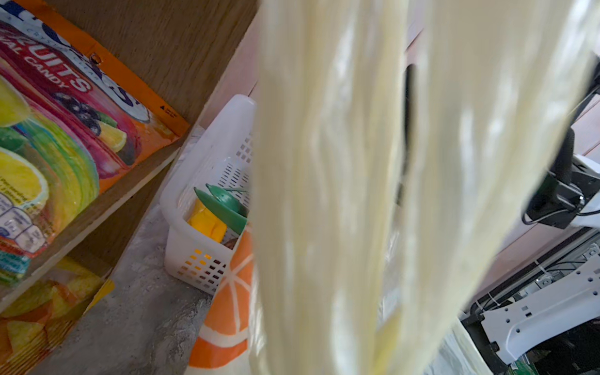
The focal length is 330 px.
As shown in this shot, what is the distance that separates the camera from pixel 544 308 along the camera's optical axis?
41.8 cm

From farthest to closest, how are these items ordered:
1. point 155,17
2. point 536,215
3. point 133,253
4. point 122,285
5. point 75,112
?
point 133,253 → point 122,285 → point 536,215 → point 155,17 → point 75,112

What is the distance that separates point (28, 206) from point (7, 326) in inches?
6.17

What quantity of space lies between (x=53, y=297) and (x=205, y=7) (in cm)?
23.0

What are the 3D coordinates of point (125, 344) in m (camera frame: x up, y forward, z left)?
(-0.138, 0.318, 0.160)

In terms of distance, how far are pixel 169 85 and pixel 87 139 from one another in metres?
0.084

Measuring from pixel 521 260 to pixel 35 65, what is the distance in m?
0.920

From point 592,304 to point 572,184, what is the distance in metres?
0.231

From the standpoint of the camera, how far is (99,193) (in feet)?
0.613

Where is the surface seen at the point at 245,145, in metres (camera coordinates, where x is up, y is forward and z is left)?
(0.069, 0.622, 0.094)

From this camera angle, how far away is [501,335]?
17.23 inches

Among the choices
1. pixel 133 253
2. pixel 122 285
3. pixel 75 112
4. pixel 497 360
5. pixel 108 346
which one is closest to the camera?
pixel 75 112

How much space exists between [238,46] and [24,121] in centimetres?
12.2

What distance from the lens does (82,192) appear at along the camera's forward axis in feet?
0.565

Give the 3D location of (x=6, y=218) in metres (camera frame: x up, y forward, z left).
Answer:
(-0.012, 0.142, 0.112)

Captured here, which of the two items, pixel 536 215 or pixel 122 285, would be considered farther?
pixel 122 285

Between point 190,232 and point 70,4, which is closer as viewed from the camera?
point 70,4

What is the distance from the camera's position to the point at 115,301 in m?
0.340

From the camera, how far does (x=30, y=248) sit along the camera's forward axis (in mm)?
144

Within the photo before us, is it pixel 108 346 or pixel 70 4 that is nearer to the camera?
pixel 70 4

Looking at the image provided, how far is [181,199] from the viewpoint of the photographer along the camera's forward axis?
0.370 meters

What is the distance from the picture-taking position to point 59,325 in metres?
0.265

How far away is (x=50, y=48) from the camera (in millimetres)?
203
